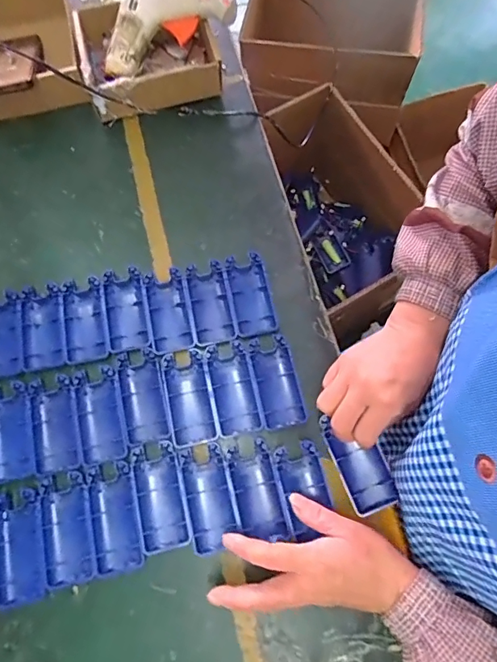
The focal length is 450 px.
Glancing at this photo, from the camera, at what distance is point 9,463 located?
0.459 meters

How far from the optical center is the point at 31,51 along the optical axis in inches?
21.78

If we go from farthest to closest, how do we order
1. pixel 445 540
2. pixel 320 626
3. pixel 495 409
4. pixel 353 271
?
pixel 353 271 > pixel 320 626 > pixel 445 540 > pixel 495 409

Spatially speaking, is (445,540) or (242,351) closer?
(445,540)

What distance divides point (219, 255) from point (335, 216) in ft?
1.358

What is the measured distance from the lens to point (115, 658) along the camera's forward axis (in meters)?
0.428

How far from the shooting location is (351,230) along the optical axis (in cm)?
84.3

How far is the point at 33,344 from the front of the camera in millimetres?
486

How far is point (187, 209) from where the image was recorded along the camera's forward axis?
53.3cm

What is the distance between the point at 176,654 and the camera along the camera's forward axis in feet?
1.401

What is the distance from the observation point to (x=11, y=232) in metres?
0.525

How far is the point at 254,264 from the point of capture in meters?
0.504

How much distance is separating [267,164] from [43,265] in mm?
293

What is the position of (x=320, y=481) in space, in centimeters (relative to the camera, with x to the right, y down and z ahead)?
(6.9, 14.3, 45.2)

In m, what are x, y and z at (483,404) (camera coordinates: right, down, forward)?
(0.150, 0.046, 0.292)

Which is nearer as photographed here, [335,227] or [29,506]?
[29,506]

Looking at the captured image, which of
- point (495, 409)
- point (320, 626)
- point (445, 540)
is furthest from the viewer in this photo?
point (320, 626)

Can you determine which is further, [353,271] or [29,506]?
[353,271]

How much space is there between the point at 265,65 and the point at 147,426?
74.6cm

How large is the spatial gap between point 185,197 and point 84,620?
0.443 meters

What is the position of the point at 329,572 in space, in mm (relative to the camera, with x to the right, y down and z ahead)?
(67, 197, 391)

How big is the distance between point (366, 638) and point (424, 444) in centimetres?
20.5

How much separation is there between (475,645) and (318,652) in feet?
0.465
